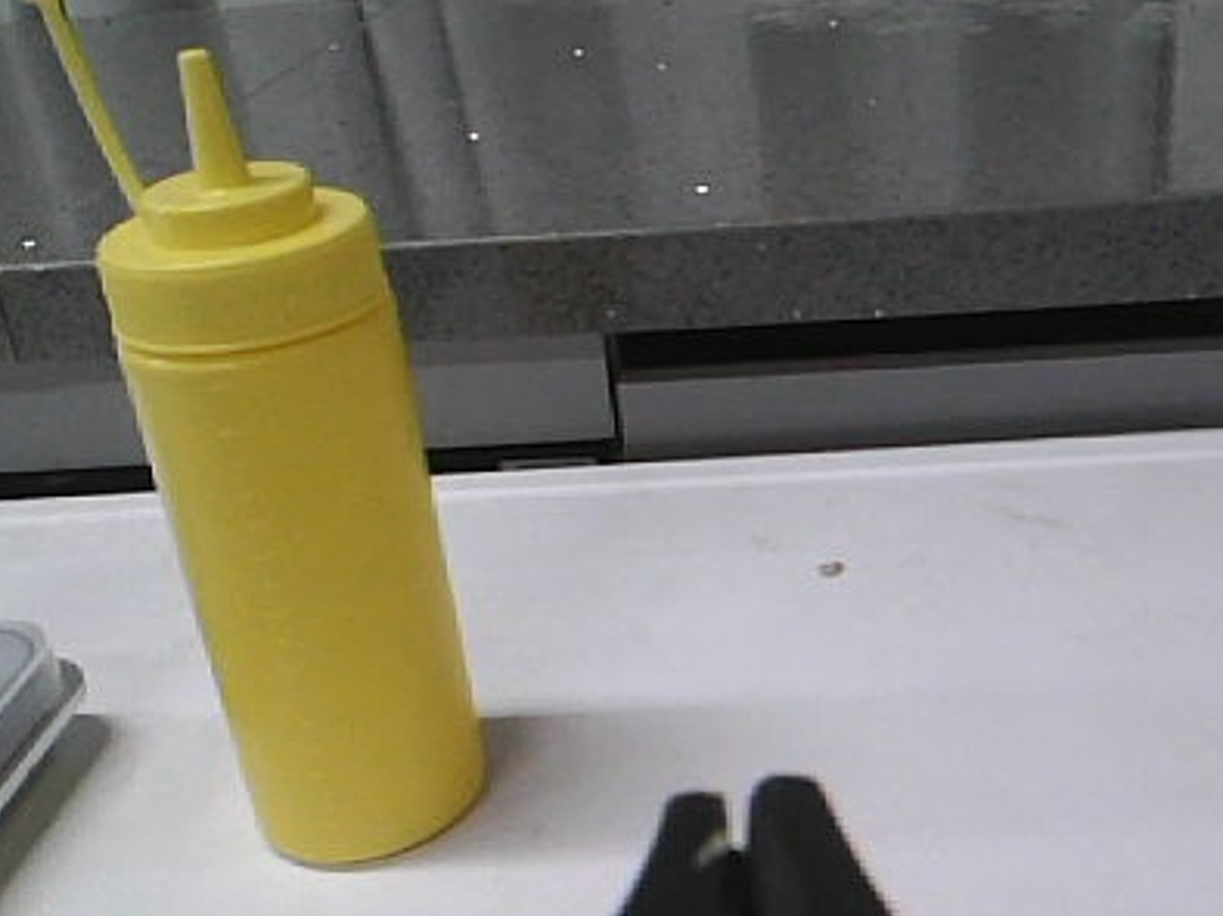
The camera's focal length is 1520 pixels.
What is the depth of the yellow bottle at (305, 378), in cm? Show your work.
Physical size ≈ 6.1 cm
Endpoints: (142, 425), (405, 351)
Size in pixels = sqrt((405 - 142)^2 + (425 - 351)^2) = 273 px
Distance = focal length * physical size / size in pixels = 1520 * 6.1 / 273 = 34.0 cm
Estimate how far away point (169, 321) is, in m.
0.328
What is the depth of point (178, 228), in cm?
33.1
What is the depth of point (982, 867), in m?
0.380
